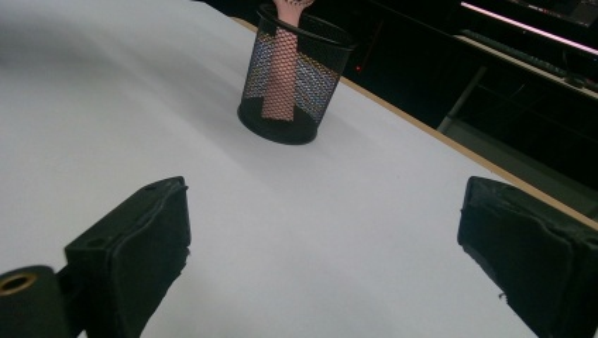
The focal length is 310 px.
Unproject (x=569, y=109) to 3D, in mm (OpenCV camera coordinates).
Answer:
(1203, -270, 1347)

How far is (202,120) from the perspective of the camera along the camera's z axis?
273 mm

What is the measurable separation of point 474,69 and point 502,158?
46.2 cm

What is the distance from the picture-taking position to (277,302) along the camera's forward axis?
158 millimetres

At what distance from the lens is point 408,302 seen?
7.29 inches

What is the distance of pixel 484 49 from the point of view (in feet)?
3.209

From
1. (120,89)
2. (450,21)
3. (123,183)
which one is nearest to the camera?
(123,183)

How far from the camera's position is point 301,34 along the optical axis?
0.745 ft

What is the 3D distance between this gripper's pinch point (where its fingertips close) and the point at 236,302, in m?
0.080

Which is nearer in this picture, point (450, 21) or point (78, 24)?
point (78, 24)

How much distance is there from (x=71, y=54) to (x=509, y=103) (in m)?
1.731

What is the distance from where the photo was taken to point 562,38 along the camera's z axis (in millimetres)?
1241

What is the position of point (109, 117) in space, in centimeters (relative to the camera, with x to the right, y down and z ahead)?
(-14.5, -4.0, 23.4)

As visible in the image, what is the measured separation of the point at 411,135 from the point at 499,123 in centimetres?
142.1

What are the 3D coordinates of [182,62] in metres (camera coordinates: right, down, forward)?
(-0.135, -0.126, 0.357)

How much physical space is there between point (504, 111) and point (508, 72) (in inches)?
26.12

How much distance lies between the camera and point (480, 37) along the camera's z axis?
4.247 feet

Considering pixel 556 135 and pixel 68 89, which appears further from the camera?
pixel 556 135

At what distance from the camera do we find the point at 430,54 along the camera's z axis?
1606 millimetres

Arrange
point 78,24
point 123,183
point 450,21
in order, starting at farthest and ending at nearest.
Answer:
1. point 450,21
2. point 78,24
3. point 123,183

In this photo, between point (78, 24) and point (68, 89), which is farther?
point (78, 24)

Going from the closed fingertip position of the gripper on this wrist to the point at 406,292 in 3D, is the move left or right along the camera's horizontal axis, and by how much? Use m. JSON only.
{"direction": "right", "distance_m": 0.059}

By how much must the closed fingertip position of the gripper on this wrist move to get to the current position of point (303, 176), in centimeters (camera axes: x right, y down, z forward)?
(-0.4, -0.3, 14.2)

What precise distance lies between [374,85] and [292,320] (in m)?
1.870

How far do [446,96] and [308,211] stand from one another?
1.595 m

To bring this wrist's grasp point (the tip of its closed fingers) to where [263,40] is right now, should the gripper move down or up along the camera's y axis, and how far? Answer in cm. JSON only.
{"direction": "up", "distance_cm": 11.4}

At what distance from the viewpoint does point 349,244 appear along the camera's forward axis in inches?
8.19
